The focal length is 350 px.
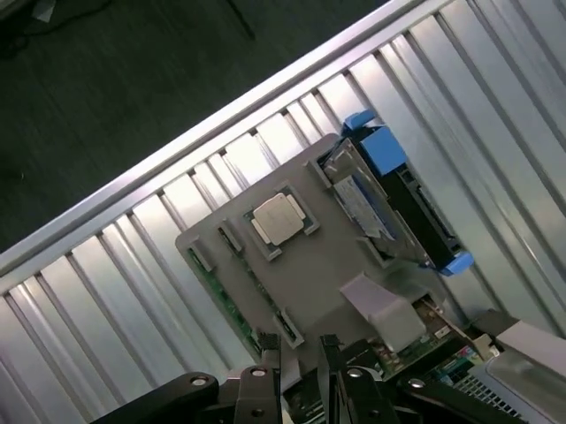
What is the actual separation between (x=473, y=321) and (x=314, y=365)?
0.573ft

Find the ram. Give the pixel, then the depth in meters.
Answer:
(225, 306), 0.343 meters

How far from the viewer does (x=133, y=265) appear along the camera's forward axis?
373 millimetres

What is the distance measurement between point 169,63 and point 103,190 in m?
1.01

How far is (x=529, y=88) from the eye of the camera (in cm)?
38.0

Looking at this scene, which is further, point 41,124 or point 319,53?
point 41,124

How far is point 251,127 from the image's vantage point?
375 millimetres

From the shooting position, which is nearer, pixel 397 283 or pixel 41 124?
pixel 397 283

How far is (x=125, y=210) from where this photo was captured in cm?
37.3

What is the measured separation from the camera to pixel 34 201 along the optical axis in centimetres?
120.3

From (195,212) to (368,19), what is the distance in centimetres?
28.0

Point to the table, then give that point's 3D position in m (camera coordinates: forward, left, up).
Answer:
[114,291], at (0.372, 0.180, -0.081)

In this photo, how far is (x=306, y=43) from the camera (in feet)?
4.04

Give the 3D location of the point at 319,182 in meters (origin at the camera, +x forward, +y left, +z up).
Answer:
(0.367, -0.039, 0.035)

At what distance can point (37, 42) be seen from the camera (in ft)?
4.01

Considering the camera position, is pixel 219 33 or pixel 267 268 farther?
pixel 219 33

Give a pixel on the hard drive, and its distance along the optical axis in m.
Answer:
(362, 199), 0.272 m

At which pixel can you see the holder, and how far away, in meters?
(328, 291), 0.366 meters

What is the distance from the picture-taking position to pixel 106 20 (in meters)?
1.23

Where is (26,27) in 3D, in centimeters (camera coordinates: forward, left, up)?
(122.3, 90.9, 66.9)

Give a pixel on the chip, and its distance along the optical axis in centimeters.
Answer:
(279, 219), 35.2 centimeters

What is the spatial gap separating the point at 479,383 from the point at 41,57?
1552 millimetres
